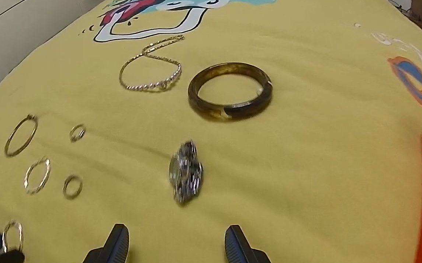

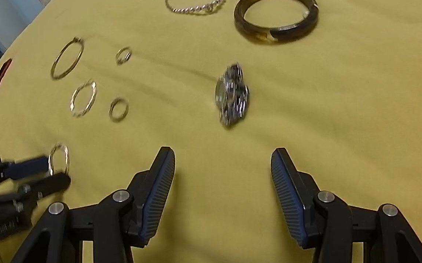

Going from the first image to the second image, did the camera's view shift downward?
yes
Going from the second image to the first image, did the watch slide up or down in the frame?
down
